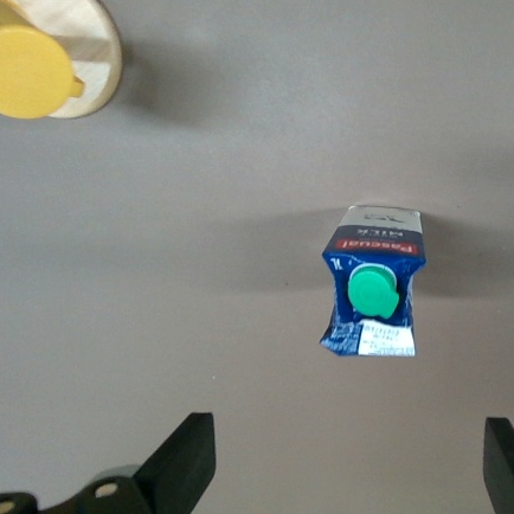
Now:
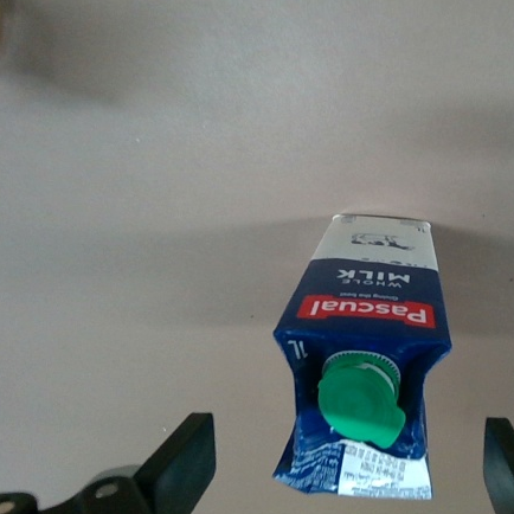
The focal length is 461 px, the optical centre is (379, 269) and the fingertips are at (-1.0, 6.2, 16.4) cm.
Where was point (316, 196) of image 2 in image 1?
[337, 192]
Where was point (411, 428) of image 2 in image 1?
[402, 308]
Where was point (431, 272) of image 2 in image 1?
[417, 233]
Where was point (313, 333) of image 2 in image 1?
[345, 254]
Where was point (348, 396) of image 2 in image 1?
[366, 288]
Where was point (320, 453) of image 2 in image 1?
[348, 329]
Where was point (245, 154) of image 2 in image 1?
[287, 162]
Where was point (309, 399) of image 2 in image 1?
[343, 293]
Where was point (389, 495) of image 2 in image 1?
[389, 353]
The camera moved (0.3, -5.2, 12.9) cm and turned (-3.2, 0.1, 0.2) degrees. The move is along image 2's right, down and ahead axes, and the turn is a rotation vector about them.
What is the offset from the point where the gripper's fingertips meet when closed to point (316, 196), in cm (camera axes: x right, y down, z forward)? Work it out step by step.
Same point in image 1: (337, 192)
Lens distortion: small
With the camera's turn undone = (337, 192) rotated by (3.2, -0.1, -0.2) degrees = (335, 165)
Shift in y = 165 − 196 = -31 px
Pixels from centre = 165 − 269 = -104 px
Depth = (focal length × move down − pixels from centre × move ahead) ÷ shift = (461 × (-5.2) − (-104) × 12.9) ÷ (-31) = (-2397.2 − (-1341.6)) ÷ (-31) = -1055.6 ÷ (-31) = 34.1 cm
Right of the camera = (x − centre x) × depth ÷ focal length = (316 − 379) × 34.1 ÷ 461 = -4.7 cm
Down from the camera = (y − centre y) × depth ÷ focal length = (196 − 269) × 34.1 ÷ 461 = -5.4 cm
Offset = (right, down, depth) − fingertips = (-4.7, -5.4, 34.1) − (-1.0, 6.2, 16.4) = (-3.7, -11.6, 17.7) cm
Would closing now pinch that exact spot? no
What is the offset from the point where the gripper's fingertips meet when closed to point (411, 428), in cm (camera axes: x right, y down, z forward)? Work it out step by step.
Same point in image 1: (402, 308)
Lens distortion: small
With the camera's turn undone = (402, 308) rotated by (3.2, -0.1, -0.2) degrees = (401, 282)
Shift in y = 282 − 428 = -146 px
Pixels from centre = 282 − 269 = 13 px
Depth = (focal length × move down − pixels from centre × move ahead) ÷ shift = (461 × (-5.2) − 13 × 12.9) ÷ (-146) = (-2397.2 − 167.7) ÷ (-146) = -2564.9 ÷ (-146) = 17.6 cm
Right of the camera = (x − centre x) × depth ÷ focal length = (411 − 379) × 17.6 ÷ 461 = 1.2 cm
Down from the camera = (y − centre y) × depth ÷ focal length = (428 − 269) × 17.6 ÷ 461 = 6.1 cm
Offset = (right, down, depth) − fingertips = (1.2, 6.1, 17.6) − (-1.0, 6.2, 16.4) = (2.2, -0.1, 1.2) cm
Would closing now pinch that exact spot? maybe
